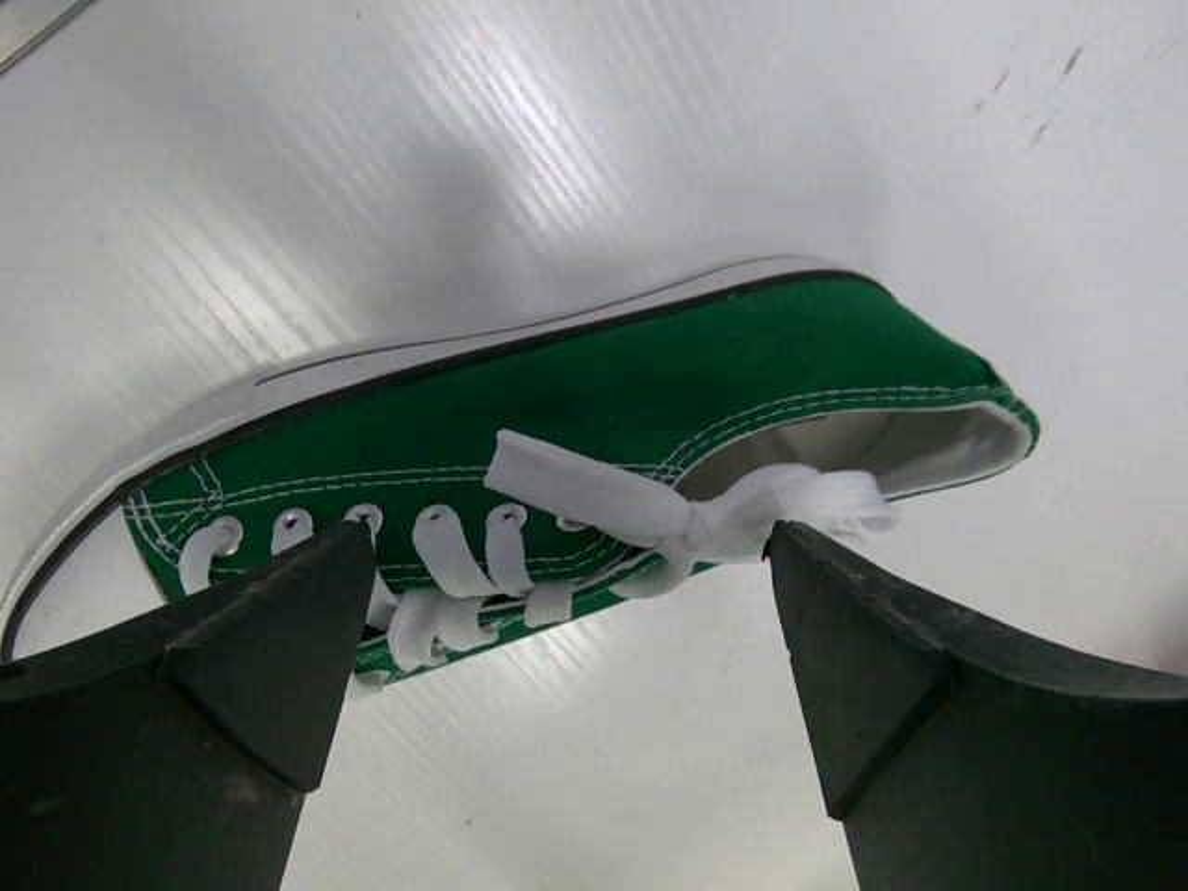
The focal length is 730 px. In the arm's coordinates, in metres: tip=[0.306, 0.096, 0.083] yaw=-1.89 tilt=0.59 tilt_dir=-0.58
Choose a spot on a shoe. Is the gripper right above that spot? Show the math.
Shoe: at (613, 400)
Going straight down, the gripper lands at: (570, 534)
Gap right in the picture ≈ 0.014 m
Gap up in the picture ≈ 0.021 m
Picture right, in the arm's axes = (cos(yaw), sin(yaw)) = (cos(-1.89), sin(-1.89)) = (-0.314, -0.949)
Picture up, in the arm's axes = (-sin(yaw), cos(yaw)) = (0.949, -0.314)
Move = gap right × picture right + gap up × picture up = 0.014 × (-0.314, -0.949) + 0.021 × (0.949, -0.314) = (0.016, -0.020) m
Target = tip + move = (0.306, 0.096) + (0.016, -0.020) = (0.322, 0.076) m
Distance to move = √(0.016² + (-0.020)²) = 0.026 m
Lined up (within 0.02 m)? 0.026 ≥ 0.02, so no
